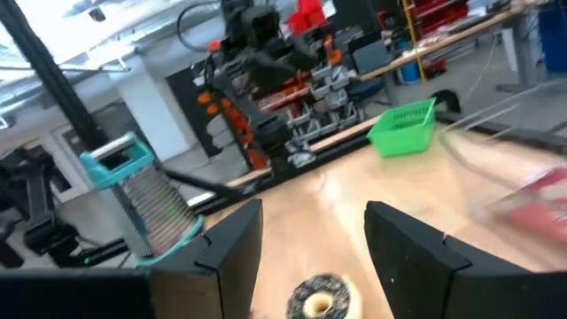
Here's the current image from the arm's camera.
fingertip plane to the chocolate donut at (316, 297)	138 mm
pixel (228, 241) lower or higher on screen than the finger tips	lower
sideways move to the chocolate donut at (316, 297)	23 mm right
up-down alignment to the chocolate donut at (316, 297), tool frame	188 mm down
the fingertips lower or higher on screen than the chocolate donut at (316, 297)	higher
